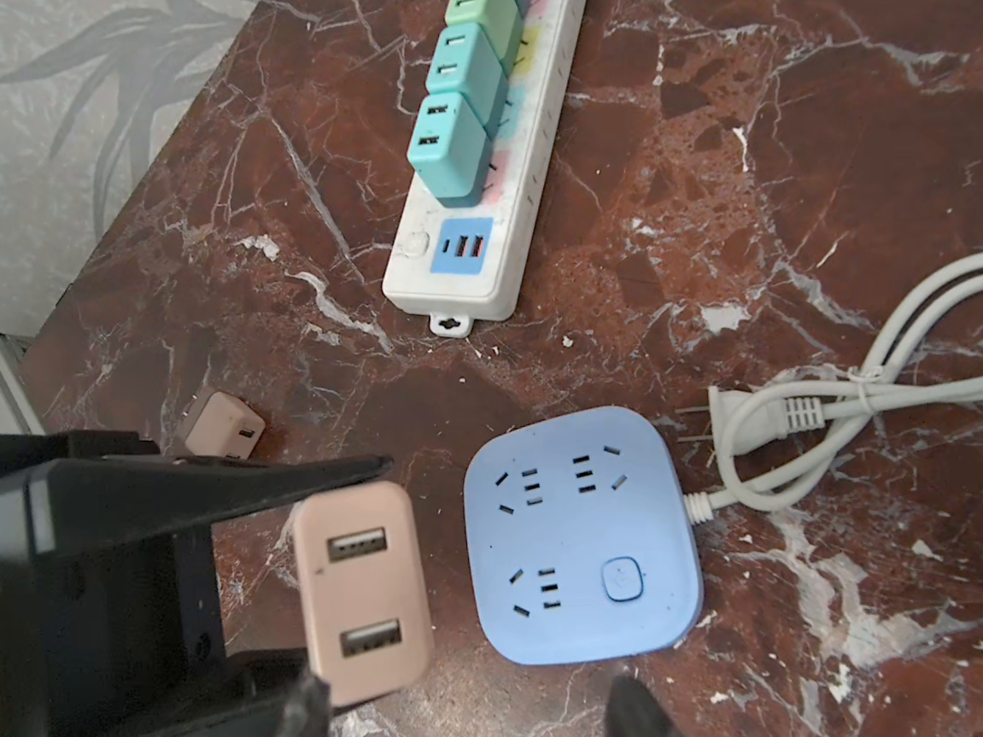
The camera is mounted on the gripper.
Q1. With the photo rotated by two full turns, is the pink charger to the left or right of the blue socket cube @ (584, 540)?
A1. Left.

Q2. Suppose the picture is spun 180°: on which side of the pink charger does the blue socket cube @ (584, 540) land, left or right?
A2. Left.

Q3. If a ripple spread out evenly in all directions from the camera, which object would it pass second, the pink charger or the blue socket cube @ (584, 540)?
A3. The blue socket cube.

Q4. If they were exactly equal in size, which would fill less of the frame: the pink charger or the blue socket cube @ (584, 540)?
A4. The blue socket cube.

